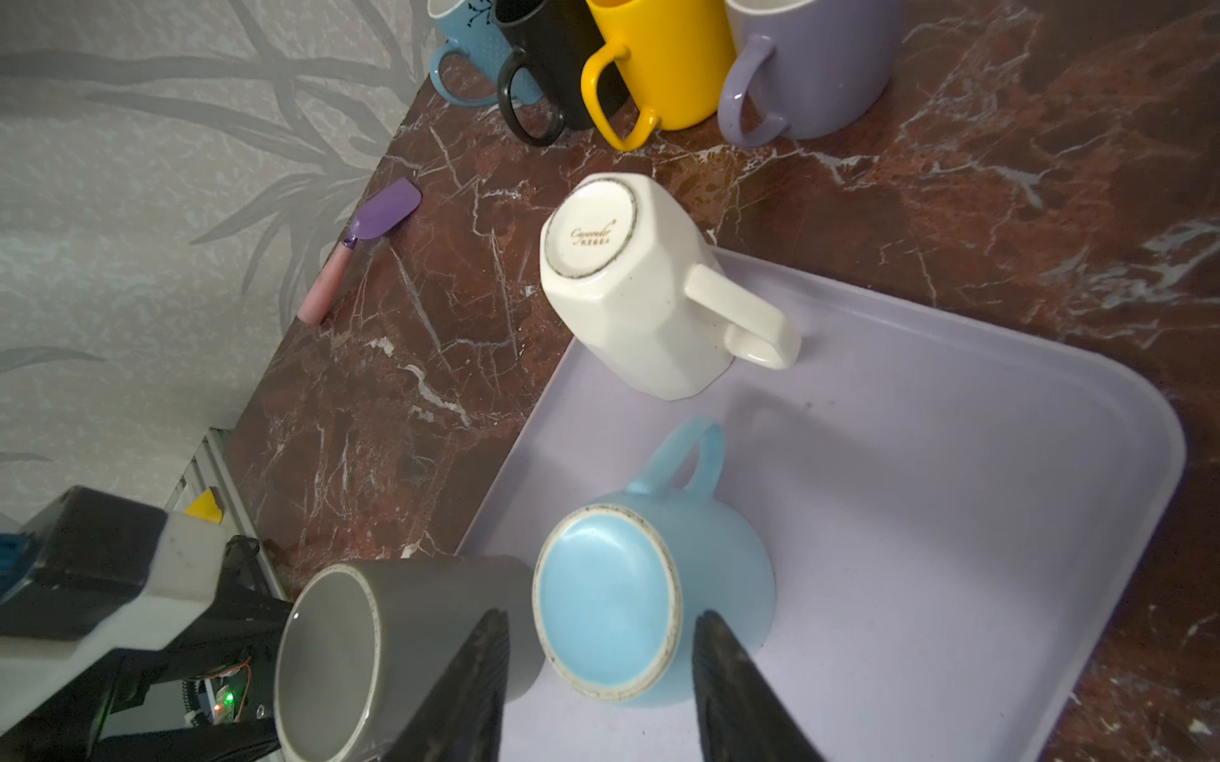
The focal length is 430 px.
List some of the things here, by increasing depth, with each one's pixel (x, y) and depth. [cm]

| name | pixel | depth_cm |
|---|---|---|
| light blue mug | [621, 584] | 14.5 |
| white mug | [633, 277] | 17.5 |
| gray mug | [363, 644] | 18.2 |
| light purple tray | [952, 513] | 18.6 |
| purple mug | [812, 68] | 22.3 |
| yellow mug | [675, 58] | 26.9 |
| black mug | [555, 40] | 31.3 |
| purple spatula | [387, 207] | 49.4 |

